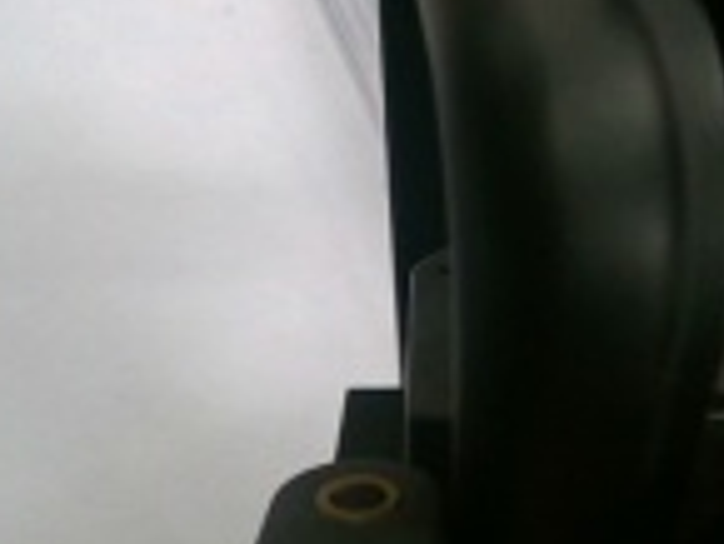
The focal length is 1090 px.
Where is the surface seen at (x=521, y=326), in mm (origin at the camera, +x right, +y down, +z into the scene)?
(10, 3, 68)

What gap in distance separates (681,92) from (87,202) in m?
0.219

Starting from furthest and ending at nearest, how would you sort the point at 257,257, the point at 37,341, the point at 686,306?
the point at 257,257 → the point at 37,341 → the point at 686,306

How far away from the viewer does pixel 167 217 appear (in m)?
0.283

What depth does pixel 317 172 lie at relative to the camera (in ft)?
1.091

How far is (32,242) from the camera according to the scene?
25.1 centimetres

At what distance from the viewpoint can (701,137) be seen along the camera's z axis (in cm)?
6.6

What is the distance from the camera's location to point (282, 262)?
1.003 ft

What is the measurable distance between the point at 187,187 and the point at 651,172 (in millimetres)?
237

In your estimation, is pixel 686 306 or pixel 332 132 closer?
pixel 686 306

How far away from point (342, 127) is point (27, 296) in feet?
0.442

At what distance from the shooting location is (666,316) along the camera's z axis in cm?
6.7

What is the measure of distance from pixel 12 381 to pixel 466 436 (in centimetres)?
17.8

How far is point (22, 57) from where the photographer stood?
27.2 centimetres

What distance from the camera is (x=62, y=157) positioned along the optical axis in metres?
0.268

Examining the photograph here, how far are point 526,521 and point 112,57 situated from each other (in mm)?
243

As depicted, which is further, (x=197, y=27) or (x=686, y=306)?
(x=197, y=27)

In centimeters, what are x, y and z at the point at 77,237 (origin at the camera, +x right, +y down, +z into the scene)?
(-6.6, -0.8, 26.0)

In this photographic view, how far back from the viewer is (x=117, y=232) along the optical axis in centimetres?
27.0

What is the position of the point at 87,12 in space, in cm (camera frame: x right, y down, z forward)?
(-7.2, -6.8, 29.4)

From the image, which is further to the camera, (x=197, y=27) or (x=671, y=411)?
(x=197, y=27)

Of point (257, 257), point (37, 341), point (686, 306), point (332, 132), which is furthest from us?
point (332, 132)

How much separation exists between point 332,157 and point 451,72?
0.888 ft
